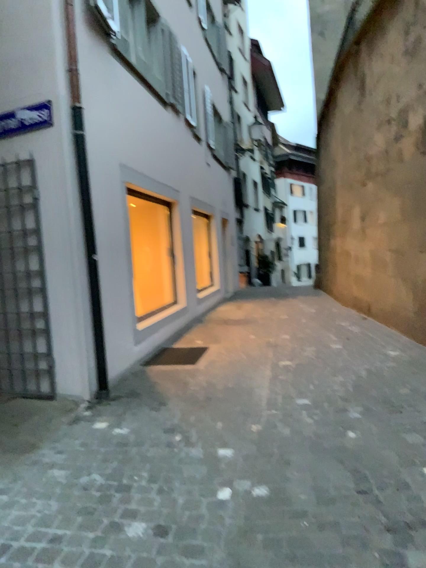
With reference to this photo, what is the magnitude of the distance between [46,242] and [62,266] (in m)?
0.27

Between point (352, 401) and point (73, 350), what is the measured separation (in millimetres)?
2393

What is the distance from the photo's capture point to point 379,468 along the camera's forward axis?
265cm

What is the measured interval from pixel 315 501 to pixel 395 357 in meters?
2.90

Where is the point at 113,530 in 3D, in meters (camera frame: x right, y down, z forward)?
(-0.46, 1.18, 2.21)

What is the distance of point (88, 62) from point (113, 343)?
8.26 ft

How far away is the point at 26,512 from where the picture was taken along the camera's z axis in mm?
2395

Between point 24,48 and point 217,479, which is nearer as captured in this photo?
point 217,479

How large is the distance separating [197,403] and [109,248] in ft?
5.19

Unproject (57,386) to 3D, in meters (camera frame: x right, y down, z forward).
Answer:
(-1.38, 0.97, 4.23)

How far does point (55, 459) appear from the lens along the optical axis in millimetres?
3027

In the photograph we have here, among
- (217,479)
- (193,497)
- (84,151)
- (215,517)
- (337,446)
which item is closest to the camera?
(215,517)

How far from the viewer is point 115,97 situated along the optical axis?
453 cm

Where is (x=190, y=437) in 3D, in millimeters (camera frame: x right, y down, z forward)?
(-148, 1110, 3295)

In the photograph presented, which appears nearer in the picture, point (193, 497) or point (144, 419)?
point (193, 497)

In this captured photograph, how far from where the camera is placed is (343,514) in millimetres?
2242

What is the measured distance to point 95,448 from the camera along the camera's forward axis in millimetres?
3162

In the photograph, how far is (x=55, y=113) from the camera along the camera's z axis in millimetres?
4016

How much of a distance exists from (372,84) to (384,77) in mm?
55

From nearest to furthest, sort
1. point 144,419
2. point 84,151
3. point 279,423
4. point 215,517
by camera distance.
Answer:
point 215,517 → point 279,423 → point 144,419 → point 84,151

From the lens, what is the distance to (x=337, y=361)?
4977 millimetres

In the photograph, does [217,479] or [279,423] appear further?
[279,423]

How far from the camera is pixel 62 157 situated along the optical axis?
4016mm
